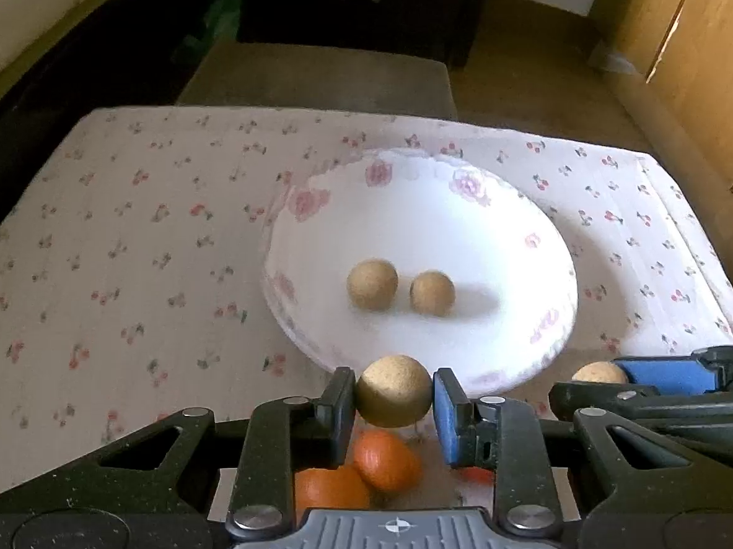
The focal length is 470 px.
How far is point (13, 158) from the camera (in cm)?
26.3
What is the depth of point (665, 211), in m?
0.373
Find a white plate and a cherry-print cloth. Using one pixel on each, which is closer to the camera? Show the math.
White plate: pixel (548, 252), depth ≈ 28.1 cm
Cherry-print cloth: pixel (107, 258), depth ≈ 25.2 cm
Depths: 25.2 < 28.1
Closer: cherry-print cloth
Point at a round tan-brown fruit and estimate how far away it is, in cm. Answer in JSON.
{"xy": [393, 391], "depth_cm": 14.0}
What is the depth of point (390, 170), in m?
0.312
